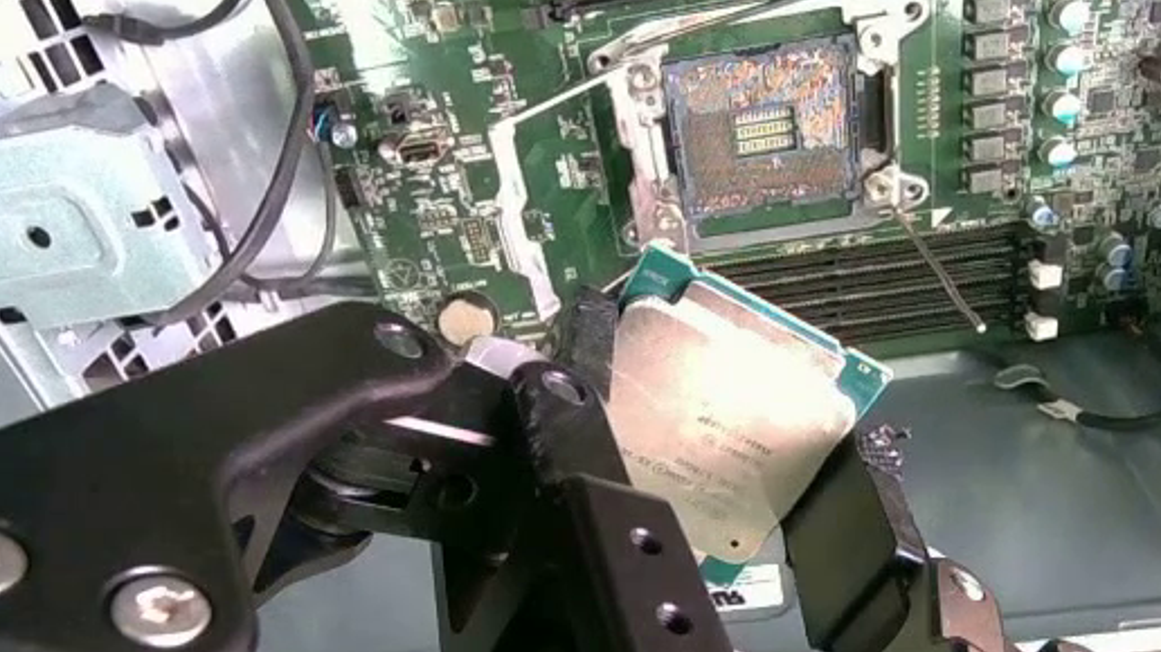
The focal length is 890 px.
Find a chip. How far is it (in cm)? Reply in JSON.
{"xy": [763, 120], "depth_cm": 28.0}
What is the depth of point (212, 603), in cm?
6.5
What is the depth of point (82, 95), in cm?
22.8
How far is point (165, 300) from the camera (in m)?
0.233
